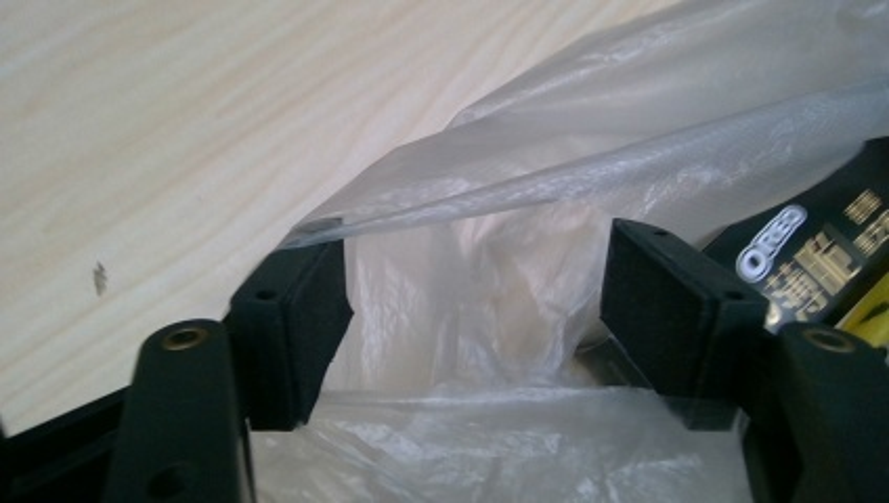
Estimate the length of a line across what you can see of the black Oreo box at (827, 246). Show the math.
Actual span ~ 4.5 cm
Endpoints: (797, 197), (858, 297)
Apparent span = sqrt((858 - 797)**2 + (297 - 197)**2) = 117 px
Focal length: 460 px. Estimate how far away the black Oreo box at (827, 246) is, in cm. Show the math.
Depth = focal length * actual span / apparent span = 460 * 4.5 / 117 = 17.7 cm
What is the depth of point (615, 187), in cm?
23.2
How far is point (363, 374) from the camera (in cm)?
20.9
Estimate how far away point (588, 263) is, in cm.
22.3
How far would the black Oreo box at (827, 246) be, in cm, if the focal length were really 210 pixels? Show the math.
Depth = focal length * actual span / apparent span = 210 * 4.5 / 117 = 8.1 cm
